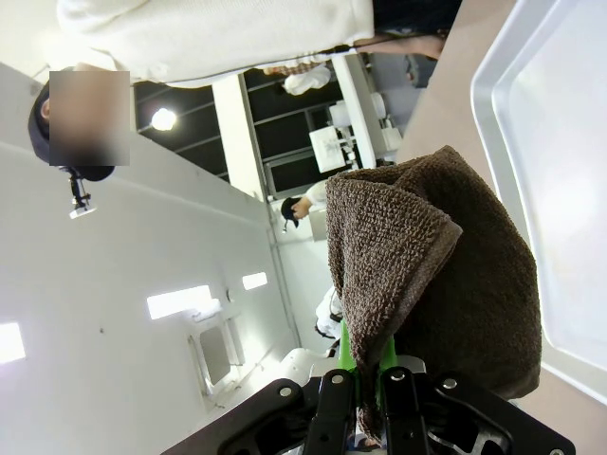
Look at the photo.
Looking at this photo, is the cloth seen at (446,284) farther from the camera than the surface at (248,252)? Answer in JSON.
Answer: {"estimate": false}
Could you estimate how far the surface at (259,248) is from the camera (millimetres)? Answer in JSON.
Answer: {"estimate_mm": 5226}
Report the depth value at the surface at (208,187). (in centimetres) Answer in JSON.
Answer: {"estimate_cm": 409.8}
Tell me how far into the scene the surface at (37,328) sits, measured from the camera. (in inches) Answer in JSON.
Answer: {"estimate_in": 55.4}
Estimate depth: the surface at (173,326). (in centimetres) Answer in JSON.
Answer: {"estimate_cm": 266.6}
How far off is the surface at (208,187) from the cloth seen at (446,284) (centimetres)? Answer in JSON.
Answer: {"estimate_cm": 418.3}
